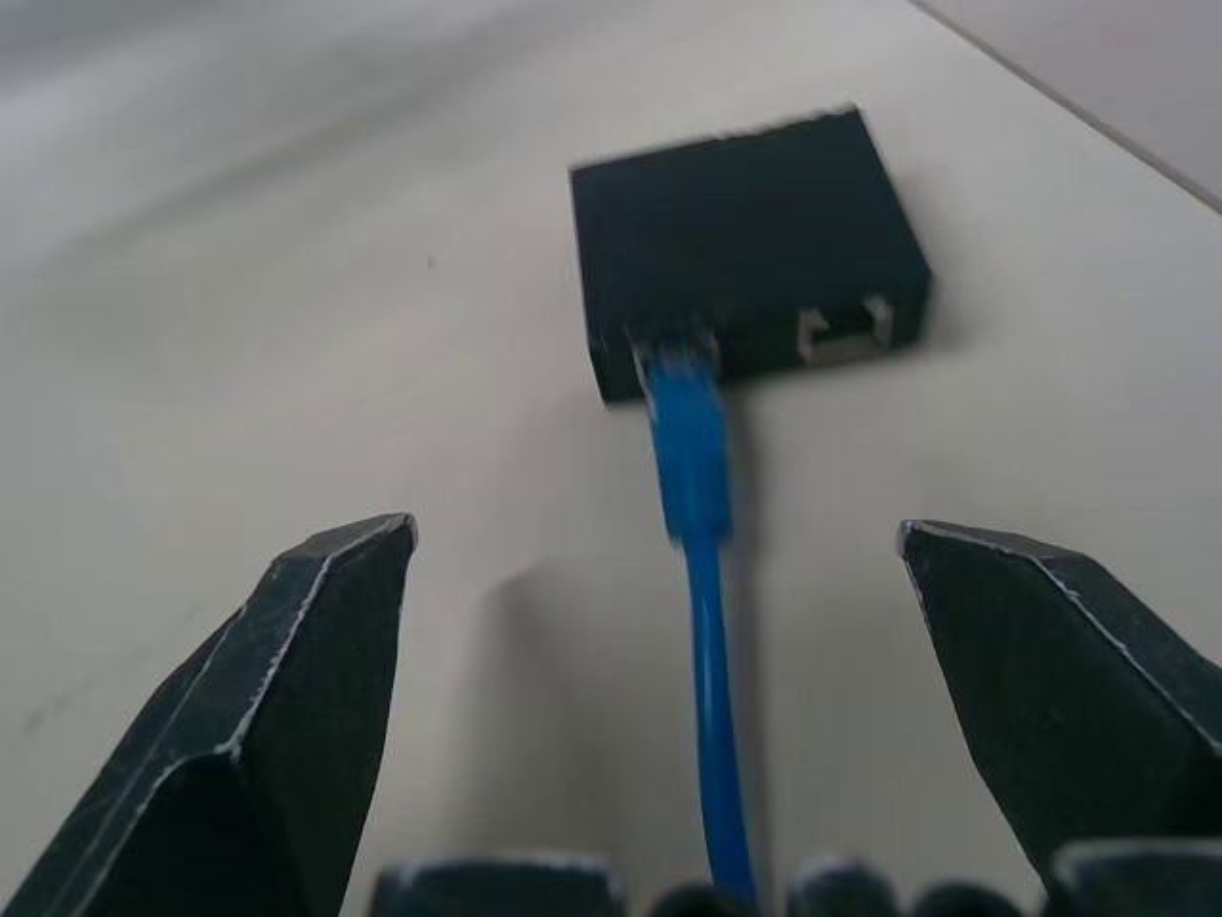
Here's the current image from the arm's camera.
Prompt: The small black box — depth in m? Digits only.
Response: 0.120

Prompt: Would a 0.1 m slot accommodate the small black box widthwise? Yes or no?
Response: yes

